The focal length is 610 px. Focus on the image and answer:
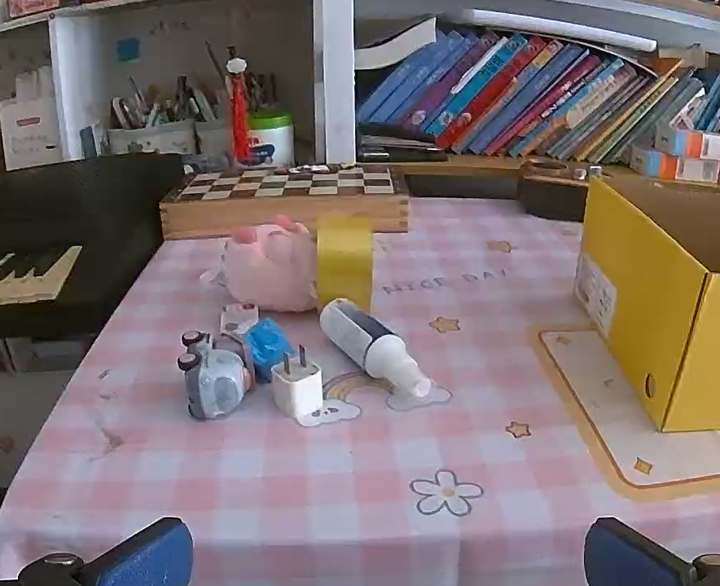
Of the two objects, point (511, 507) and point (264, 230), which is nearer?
point (511, 507)

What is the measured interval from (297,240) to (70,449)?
241mm

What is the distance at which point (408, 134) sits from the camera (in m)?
0.879

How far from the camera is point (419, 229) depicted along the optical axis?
715 mm

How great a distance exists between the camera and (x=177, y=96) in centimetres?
97.3

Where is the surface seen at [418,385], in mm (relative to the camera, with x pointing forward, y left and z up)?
(406, -39, -62)

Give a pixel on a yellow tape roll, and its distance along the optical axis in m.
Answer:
(345,261), 0.466 m

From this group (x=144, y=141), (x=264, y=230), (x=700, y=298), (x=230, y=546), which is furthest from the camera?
(x=144, y=141)

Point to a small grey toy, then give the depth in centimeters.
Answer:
(215, 385), 37.6 centimeters

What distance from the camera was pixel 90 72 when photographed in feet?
2.990

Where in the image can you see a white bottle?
(372, 346)

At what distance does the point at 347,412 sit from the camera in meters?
0.396

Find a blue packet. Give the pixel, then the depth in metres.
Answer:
[268,342], 0.415 metres

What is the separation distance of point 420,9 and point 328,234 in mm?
664

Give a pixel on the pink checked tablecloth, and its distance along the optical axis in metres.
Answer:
[327,473], 0.344 metres

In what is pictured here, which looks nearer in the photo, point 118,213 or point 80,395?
point 80,395

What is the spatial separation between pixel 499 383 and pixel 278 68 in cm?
77.9

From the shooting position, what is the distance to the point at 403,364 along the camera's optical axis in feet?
1.341

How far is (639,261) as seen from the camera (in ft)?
1.348

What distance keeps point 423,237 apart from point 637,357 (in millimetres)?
326

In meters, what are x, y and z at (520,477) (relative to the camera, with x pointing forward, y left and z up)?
(0.337, -0.094, -0.107)

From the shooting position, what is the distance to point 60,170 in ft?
2.607

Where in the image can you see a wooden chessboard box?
[287,200]
